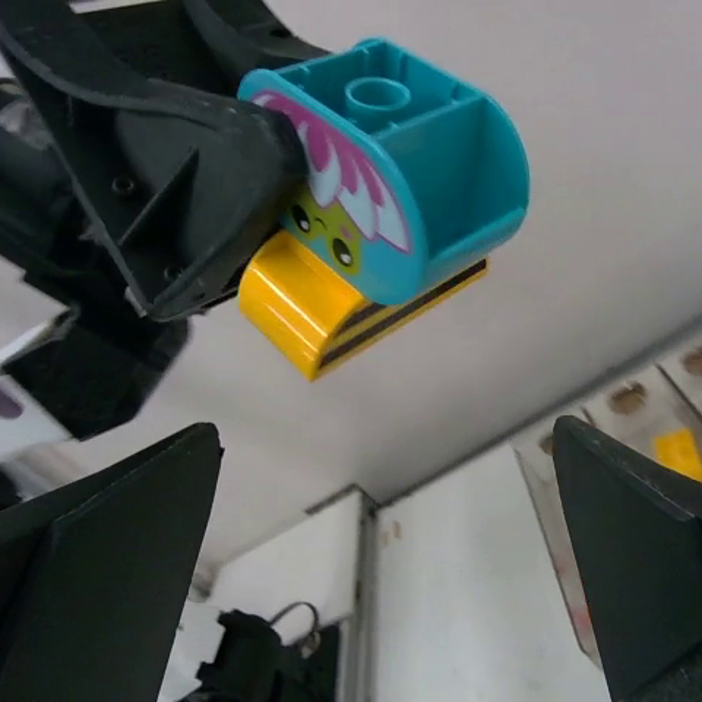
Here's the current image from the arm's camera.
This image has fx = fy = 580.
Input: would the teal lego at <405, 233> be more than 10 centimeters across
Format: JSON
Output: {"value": false}
